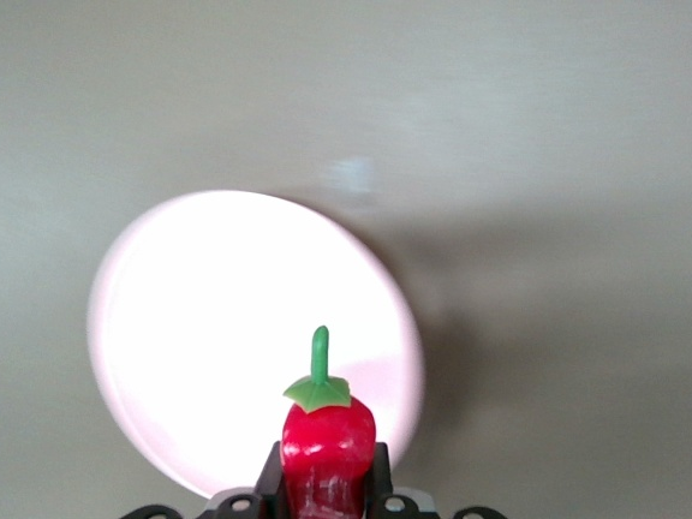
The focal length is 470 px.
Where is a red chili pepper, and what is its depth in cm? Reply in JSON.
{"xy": [328, 431], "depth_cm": 13.6}
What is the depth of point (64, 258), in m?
0.31
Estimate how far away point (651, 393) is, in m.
0.24
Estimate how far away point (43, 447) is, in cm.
34.9
